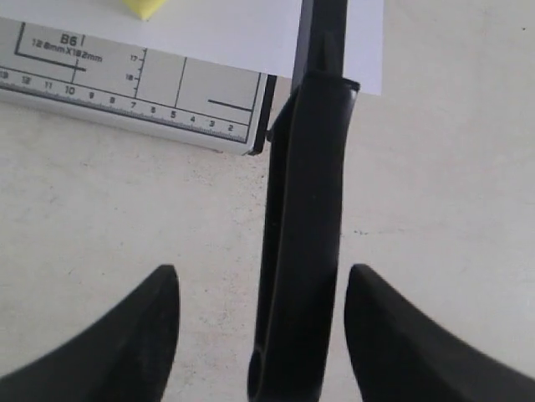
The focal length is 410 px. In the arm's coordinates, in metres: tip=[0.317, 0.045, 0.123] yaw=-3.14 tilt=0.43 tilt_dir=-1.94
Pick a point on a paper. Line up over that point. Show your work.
Paper: pixel (244, 33)
Where the gripper would land: (264, 293)
Error right in the image ≈ 0.005 m (as if seen from straight overhead; perspective puts the point's pixel left of the landing spot)
Error up in the image ≈ 0.117 m
Image right, in the arm's axes = (cos(yaw), sin(yaw)) = (cos(-3.14), sin(-3.14)) = (-1.000, -0.002)
Image up, in the arm's axes = (-sin(yaw), cos(yaw)) = (0.002, -1.000)
Move = error right × image right + error up × image up = 0.005 × (-1.000, -0.002) + 0.117 × (0.002, -1.000) = (-0.005, -0.117) m
New position = tip + move = (0.317, 0.045) + (-0.005, -0.117) = (0.312, -0.072) m
Length of the move = √((-0.005)² + (-0.117)²) = 0.117 m
Lined up before the move (within 0.02 m)? 0.117 ≥ 0.02, so no
